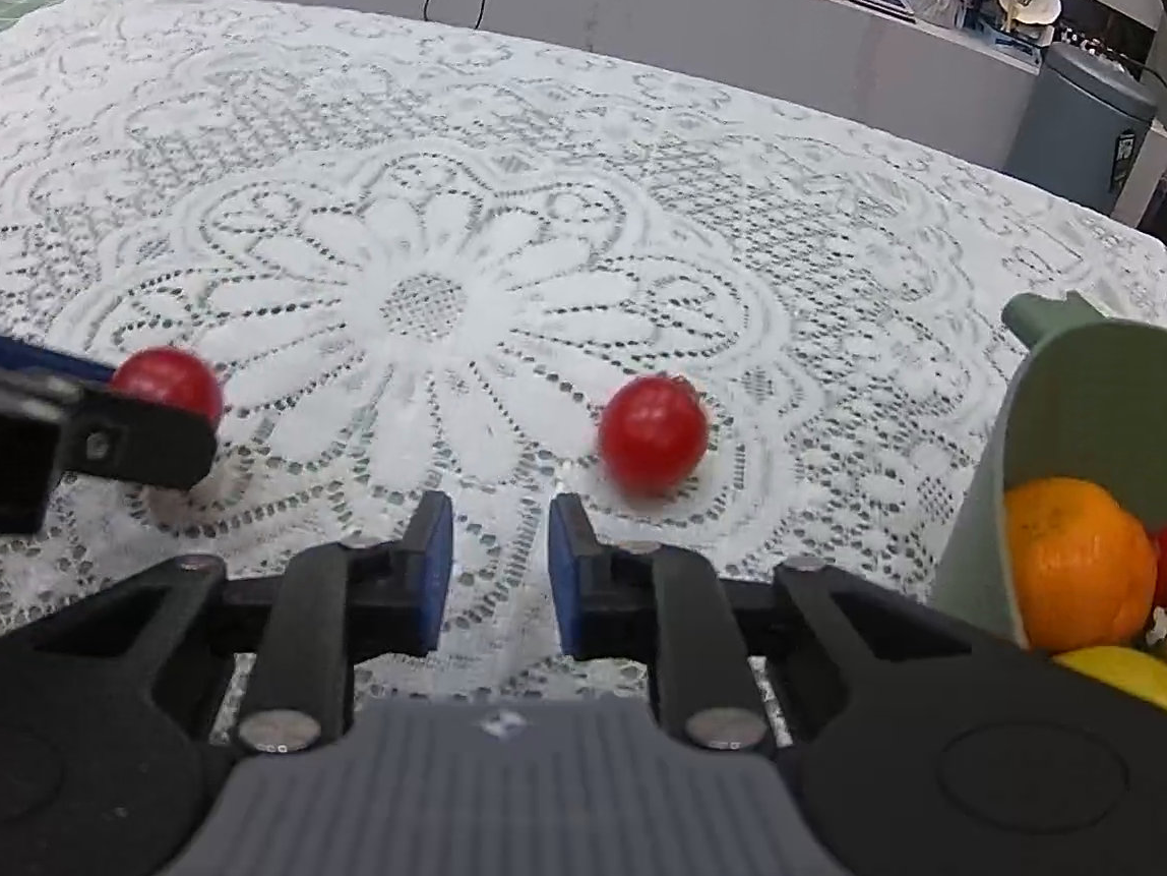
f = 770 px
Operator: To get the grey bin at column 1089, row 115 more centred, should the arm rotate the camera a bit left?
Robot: no
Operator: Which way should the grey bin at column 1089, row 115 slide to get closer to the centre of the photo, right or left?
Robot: left
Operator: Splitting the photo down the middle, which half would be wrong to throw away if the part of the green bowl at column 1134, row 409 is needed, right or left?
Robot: right
